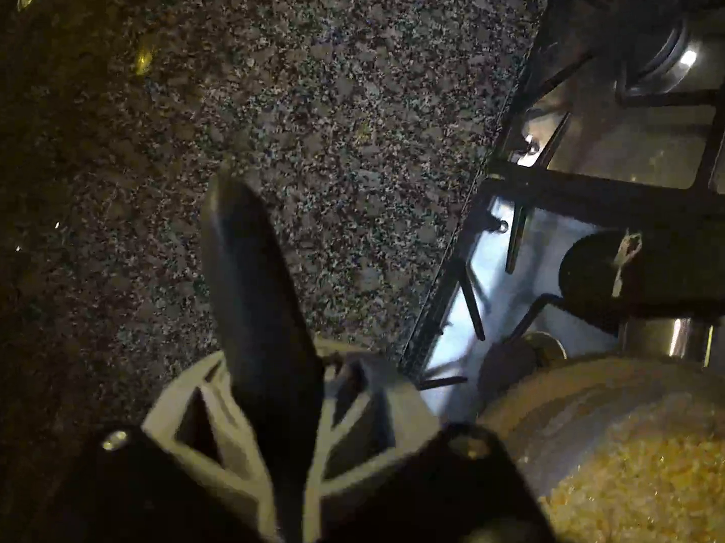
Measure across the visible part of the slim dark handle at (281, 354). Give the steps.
Real span: about 1.8 cm
Edges: (230, 372), (313, 343)
Span in pixels = sqrt((313 - 230)^2 + (372 - 343)^2) = 88 px
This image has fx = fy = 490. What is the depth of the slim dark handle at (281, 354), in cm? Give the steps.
Depth = focal length * real span / span in pixels = 490 * 1.8 / 88 = 10.0 cm
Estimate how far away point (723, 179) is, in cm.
26.1
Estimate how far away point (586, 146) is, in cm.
38.5
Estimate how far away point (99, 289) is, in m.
0.507
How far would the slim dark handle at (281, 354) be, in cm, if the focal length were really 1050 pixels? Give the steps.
Depth = focal length * real span / span in pixels = 1050 * 1.8 / 88 = 21.5 cm
